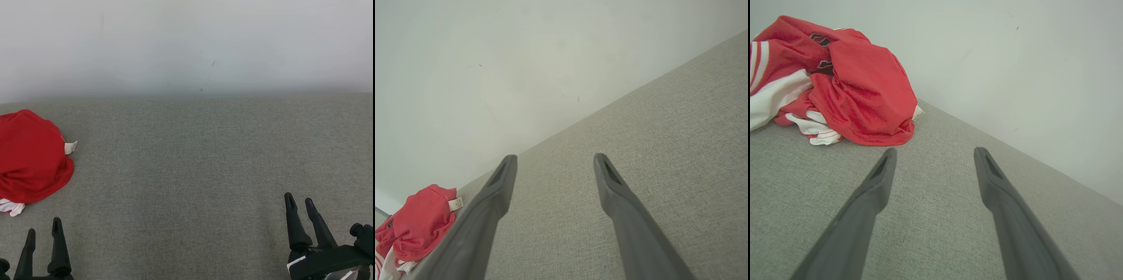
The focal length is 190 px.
Which is the closer of the two, the surface at [792, 13] or the garment at [840, 85]?
The garment at [840, 85] is nearer the lens.
Need to know if the surface at [1099, 125] is further from the camera than the surface at [961, 155].
yep
Give the depth of the surface at [1118, 208] relative to the camera.
About 534 mm.
From the garment at [840, 85], how far is the surface at [1099, 125]?
I get 763 mm.
Please report the distance between the lens and the surface at [940, 136].
I'd say 355 mm.
Estimate the camera's range to the surface at [963, 187].
I'd estimate 275 mm.
Distance of the surface at [1118, 208] relative to the surface at [792, 13]?
1152 mm
Next, the distance between the surface at [961, 155] and the surface at [963, 187].
Estimated: 72 mm.
